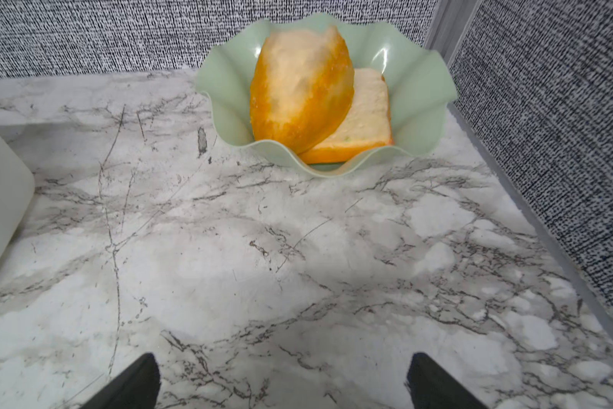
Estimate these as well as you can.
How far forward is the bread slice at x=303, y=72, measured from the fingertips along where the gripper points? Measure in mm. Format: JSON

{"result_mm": 168}

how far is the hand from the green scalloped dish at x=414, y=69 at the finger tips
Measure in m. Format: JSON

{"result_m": 0.270}

